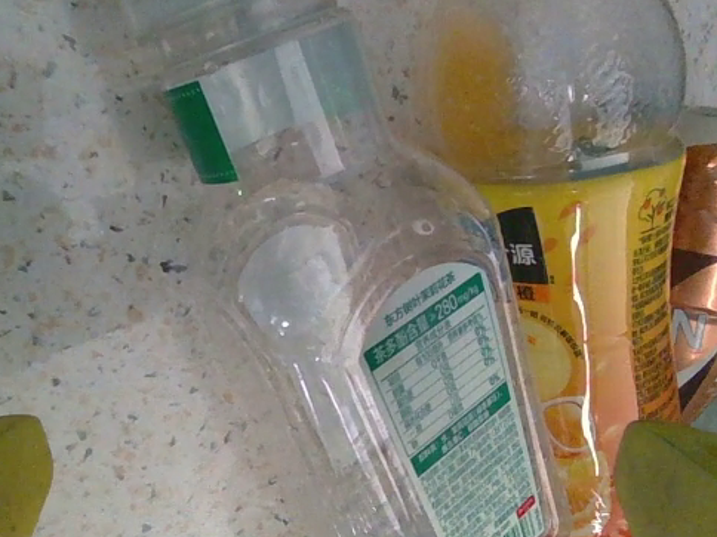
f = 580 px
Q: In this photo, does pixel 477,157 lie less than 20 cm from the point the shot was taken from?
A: yes
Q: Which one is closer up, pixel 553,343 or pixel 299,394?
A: pixel 299,394
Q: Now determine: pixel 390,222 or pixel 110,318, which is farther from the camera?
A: pixel 110,318
